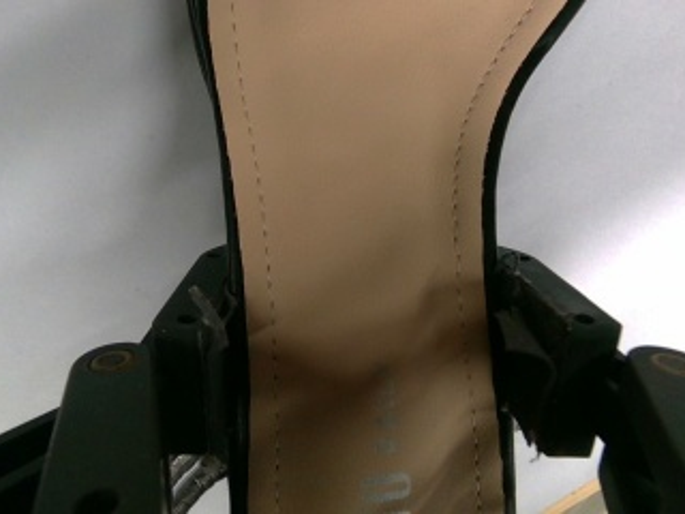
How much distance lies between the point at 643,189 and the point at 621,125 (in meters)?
0.02

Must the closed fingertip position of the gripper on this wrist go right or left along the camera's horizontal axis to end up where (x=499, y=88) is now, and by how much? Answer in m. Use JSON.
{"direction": "right", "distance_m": 0.019}

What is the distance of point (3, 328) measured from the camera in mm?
107

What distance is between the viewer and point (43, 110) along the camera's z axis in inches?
3.77

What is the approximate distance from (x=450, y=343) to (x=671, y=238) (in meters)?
0.10

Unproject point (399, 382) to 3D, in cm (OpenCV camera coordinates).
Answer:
(0.9, 1.9, 7.2)

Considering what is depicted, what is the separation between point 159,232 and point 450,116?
0.07 m

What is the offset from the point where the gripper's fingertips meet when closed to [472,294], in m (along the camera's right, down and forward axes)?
(0.015, -0.002, -0.039)

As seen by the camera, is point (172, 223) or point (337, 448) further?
point (172, 223)

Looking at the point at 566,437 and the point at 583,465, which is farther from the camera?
the point at 583,465

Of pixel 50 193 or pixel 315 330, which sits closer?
pixel 315 330

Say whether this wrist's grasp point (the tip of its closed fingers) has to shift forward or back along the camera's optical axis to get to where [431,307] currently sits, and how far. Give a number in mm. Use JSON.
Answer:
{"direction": "back", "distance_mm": 40}

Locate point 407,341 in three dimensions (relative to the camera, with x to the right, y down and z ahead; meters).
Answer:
(0.010, 0.013, 0.073)

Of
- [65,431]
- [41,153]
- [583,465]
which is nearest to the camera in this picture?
[65,431]

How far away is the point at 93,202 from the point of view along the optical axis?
0.10 m

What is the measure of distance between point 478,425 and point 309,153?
0.161 ft

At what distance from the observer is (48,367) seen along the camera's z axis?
0.11 metres

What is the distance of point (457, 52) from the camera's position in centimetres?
7.3

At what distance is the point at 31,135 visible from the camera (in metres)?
0.10

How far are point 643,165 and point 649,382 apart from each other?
0.272 ft

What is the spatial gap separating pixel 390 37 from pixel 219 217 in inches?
2.27

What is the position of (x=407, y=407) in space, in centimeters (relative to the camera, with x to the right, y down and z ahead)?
(1.0, 2.3, 7.1)

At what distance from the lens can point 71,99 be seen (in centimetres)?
9.6

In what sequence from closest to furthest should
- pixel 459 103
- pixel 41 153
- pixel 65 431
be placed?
pixel 65 431 < pixel 459 103 < pixel 41 153

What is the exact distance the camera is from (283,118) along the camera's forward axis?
69mm

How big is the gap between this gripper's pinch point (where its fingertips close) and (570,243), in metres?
0.06

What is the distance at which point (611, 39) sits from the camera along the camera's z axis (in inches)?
4.44
